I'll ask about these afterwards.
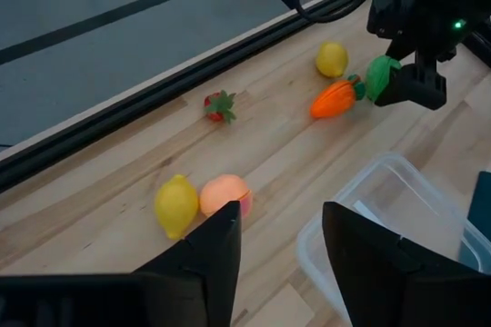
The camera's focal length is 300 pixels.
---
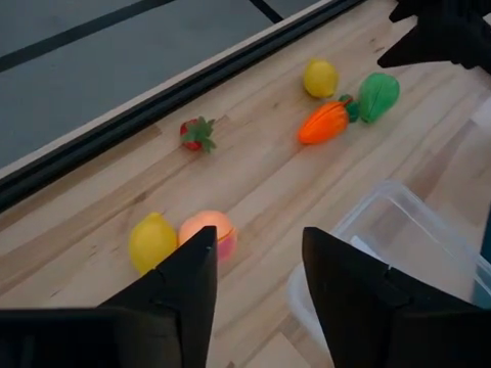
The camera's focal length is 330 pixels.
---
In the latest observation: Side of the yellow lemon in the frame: left.
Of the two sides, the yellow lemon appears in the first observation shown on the right.
